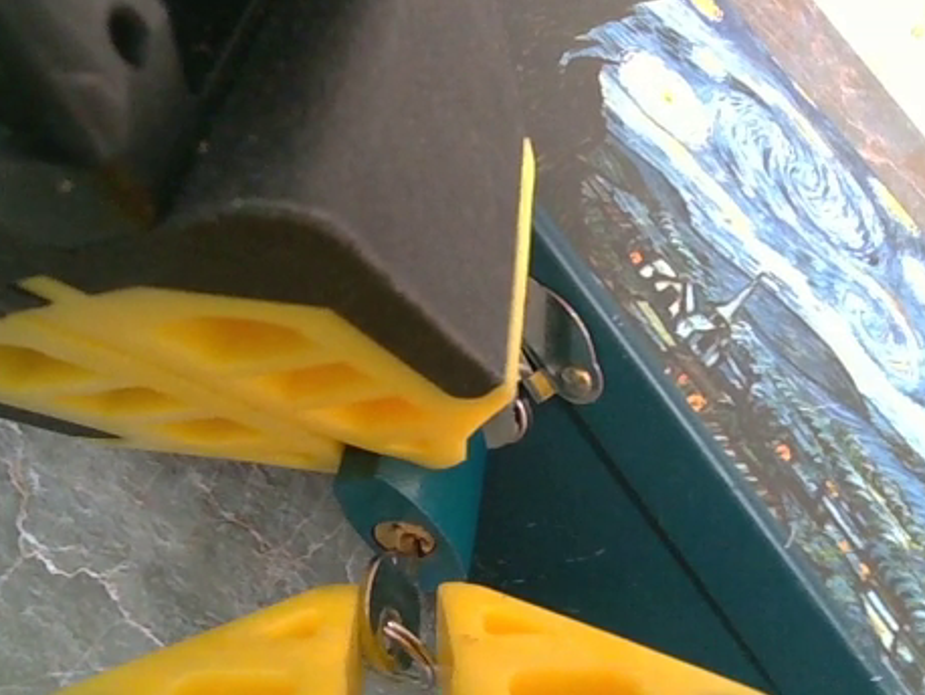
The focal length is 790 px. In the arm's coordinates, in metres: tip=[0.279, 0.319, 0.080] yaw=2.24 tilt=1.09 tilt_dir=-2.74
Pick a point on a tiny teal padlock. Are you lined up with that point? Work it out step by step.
Tiny teal padlock: pixel (404, 502)
Going straight down, the gripper lands at: (405, 621)
Gap right in the image ~ -0.004 m
Gap up in the image ~ 0.012 m
Image right, in the arm's axes = (cos(yaw), sin(yaw)) = (cos(2.24), sin(2.24)) = (-0.620, 0.784)
Image up, in the arm's axes = (-sin(yaw), cos(yaw)) = (-0.784, -0.620)
Move = gap right * image right + gap up * image up = -0.004 * (-0.620, 0.784) + 0.012 * (-0.784, -0.620) = (-0.007, -0.011) m
New position = tip + move = (0.279, 0.319) + (-0.007, -0.011) = (0.272, 0.308) m
Distance to move = sqrt((-0.007)**2 + (-0.011)**2) = 0.013 m
Lined up (within 0.02 m)? 0.013 < 0.02, so yes
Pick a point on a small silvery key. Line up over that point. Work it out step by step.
Small silvery key: pixel (394, 611)
Going straight down, the gripper lands at: (405, 621)
Gap right in the image ~ -0.002 m
Gap up in the image ~ 0.001 m
Image right, in the arm's axes = (cos(yaw), sin(yaw)) = (cos(2.24), sin(2.24)) = (-0.620, 0.784)
Image up, in the arm's axes = (-sin(yaw), cos(yaw)) = (-0.784, -0.620)
Move = gap right * image right + gap up * image up = -0.002 * (-0.620, 0.784) + 0.001 * (-0.784, -0.620) = (0.000, -0.002) m
New position = tip + move = (0.279, 0.319) + (0.000, -0.002) = (0.279, 0.317) m
Distance to move = sqrt(0.000**2 + (-0.002)**2) = 0.002 m
Lined up already (within 0.02 m)? 0.002 < 0.02, so yes
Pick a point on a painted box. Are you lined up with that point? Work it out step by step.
Painted box: pixel (758, 352)
Going straight down, the gripper lands at: (405, 621)
Gap right in the image ~ 0.059 m
Gap up in the image ~ 0.046 m
Image right, in the arm's axes = (cos(yaw), sin(yaw)) = (cos(2.24), sin(2.24)) = (-0.620, 0.784)
Image up, in the arm's axes = (-sin(yaw), cos(yaw)) = (-0.784, -0.620)
Move = gap right * image right + gap up * image up = 0.059 * (-0.620, 0.784) + 0.046 * (-0.784, -0.620) = (-0.073, 0.018) m
New position = tip + move = (0.279, 0.319) + (-0.073, 0.018) = (0.206, 0.337) m
Distance to move = sqrt((-0.073)**2 + 0.018**2) = 0.075 m
Lined up (within 0.02 m)? 0.075 >= 0.02, so no
